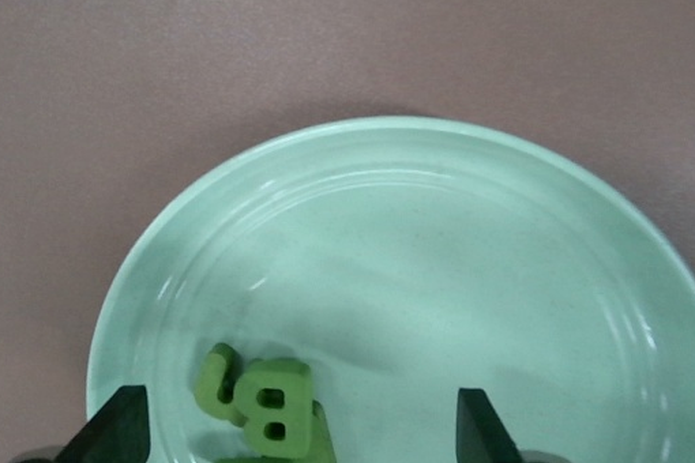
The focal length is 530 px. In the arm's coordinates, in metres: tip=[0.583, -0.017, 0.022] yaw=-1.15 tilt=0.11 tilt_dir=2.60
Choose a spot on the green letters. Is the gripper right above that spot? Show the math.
Green letters: pixel (266, 429)
Spot straight below the gripper: (306, 402)
Gap right in the picture: about -0.015 m
Gap up in the picture: about -0.011 m
Picture right, in the arm's axes = (cos(yaw), sin(yaw)) = (cos(-1.15), sin(-1.15)) = (0.408, -0.913)
Picture up, in the arm's axes = (-sin(yaw), cos(yaw)) = (0.913, 0.408)
Move = gap right * picture right + gap up * picture up = -0.015 * (0.408, -0.913) + (-0.011) * (0.913, 0.408) = (-0.016, 0.009) m
Goal = tip + move = (0.583, -0.017) + (-0.016, 0.009) = (0.567, -0.008) m
Length of the move = sqrt((-0.016)^2 + 0.009^2) = 0.018 m
Lined up (within 0.02 m)? 0.018 < 0.02, so yes
